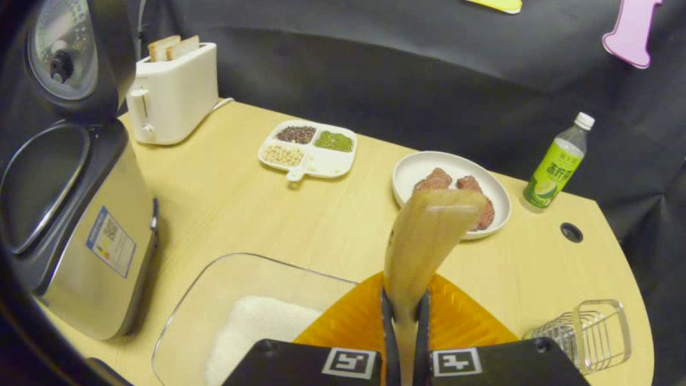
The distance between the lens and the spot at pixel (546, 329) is 8.1 inches.
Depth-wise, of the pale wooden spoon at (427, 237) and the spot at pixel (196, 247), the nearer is the pale wooden spoon at (427, 237).
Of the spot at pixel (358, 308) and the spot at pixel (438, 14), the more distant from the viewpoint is the spot at pixel (438, 14).
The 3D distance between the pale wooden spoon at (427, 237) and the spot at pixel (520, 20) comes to 23.8 inches.
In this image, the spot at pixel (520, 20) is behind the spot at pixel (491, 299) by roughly 3.9 inches.
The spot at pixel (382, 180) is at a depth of 17.4 inches.
